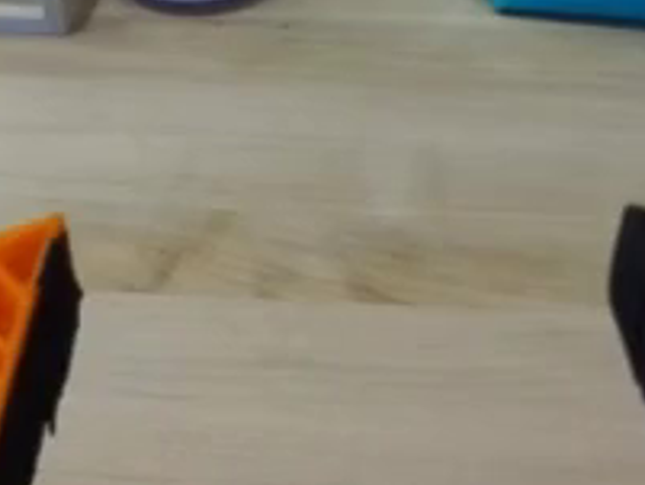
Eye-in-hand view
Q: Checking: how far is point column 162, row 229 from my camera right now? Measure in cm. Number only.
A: 43.2
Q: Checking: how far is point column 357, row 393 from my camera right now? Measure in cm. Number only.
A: 37.2
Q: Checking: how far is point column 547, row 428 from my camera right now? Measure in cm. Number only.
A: 36.1
